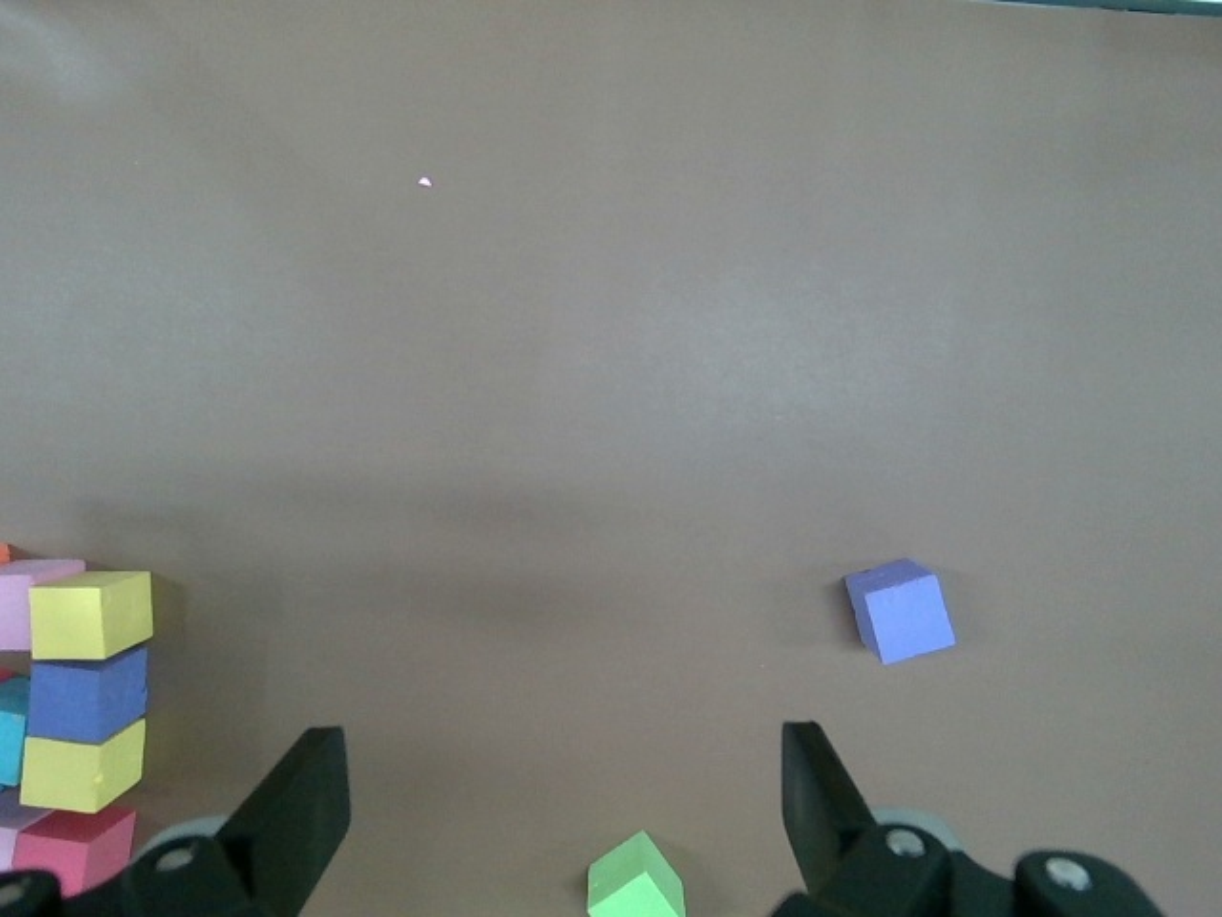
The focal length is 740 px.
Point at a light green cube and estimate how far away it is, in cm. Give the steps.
Pixel: (634, 885)
Edge pixels: (589, 874), (676, 874)
Size in pixels = 676 - 589 = 87 px
Real size ≈ 7.7 cm
Distance = focal length × real size / size in pixels = 740 × 7.7 / 87 = 65.5 cm
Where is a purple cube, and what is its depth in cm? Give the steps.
Pixel: (898, 612)
Edge pixels: (886, 563), (914, 658)
Size in pixels = √((914 - 886)² + (658 - 563)²) = 99 px
Real size ≈ 7.9 cm
Distance = focal length × real size / size in pixels = 740 × 7.9 / 99 = 59.1 cm
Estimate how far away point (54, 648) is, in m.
0.59
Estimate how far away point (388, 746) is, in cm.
65.6
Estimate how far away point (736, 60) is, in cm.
60.3
